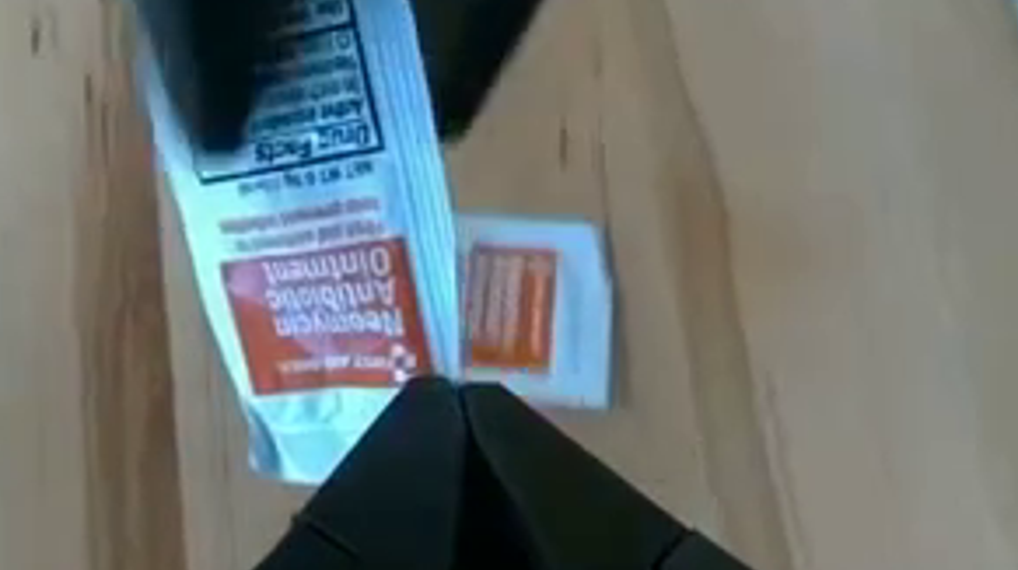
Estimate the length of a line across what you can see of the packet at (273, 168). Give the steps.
Real span: about 2.7 cm
Endpoints: (170, 191), (434, 135)
Apparent span = sqrt((434 - 170)^2 + (191 - 135)^2) = 270 px
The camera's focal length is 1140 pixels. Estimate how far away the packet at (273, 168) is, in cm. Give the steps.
Depth = focal length * real span / apparent span = 1140 * 2.7 / 270 = 11.4 cm
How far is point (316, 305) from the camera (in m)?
0.113
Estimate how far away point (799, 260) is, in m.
0.192
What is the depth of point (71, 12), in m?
0.218
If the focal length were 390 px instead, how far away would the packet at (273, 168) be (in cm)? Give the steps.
Depth = focal length * real span / apparent span = 390 * 2.7 / 270 = 3.9 cm
